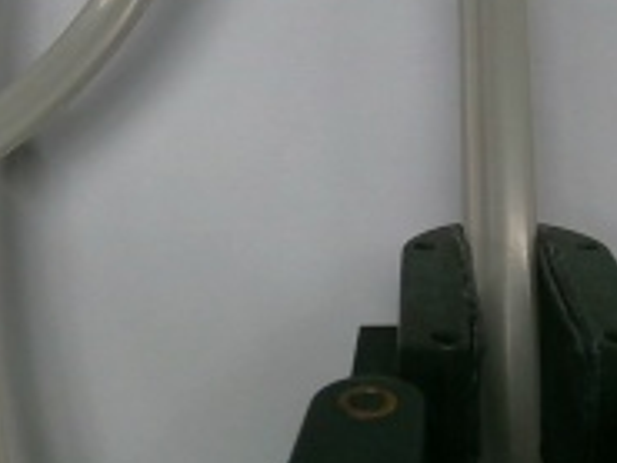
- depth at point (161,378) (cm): 11.8
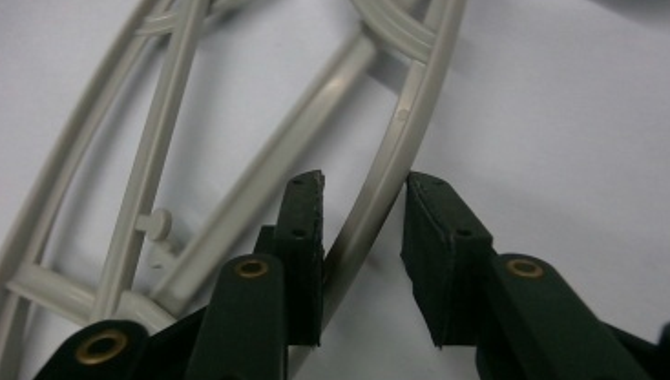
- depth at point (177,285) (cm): 10.5
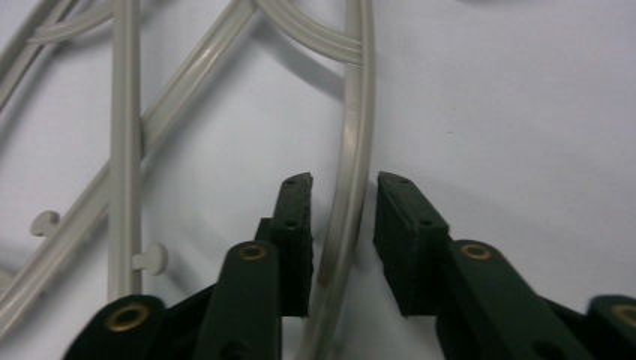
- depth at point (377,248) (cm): 8.8
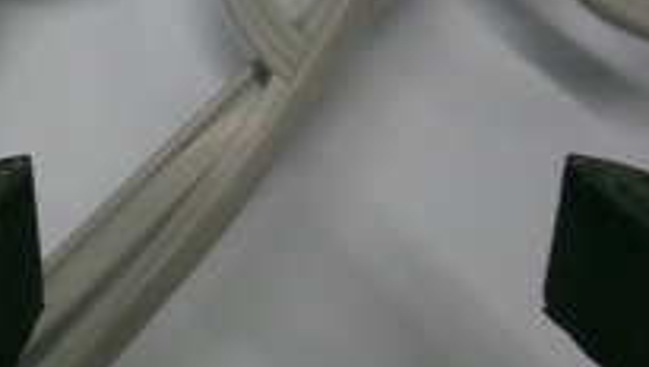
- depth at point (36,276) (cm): 9.1
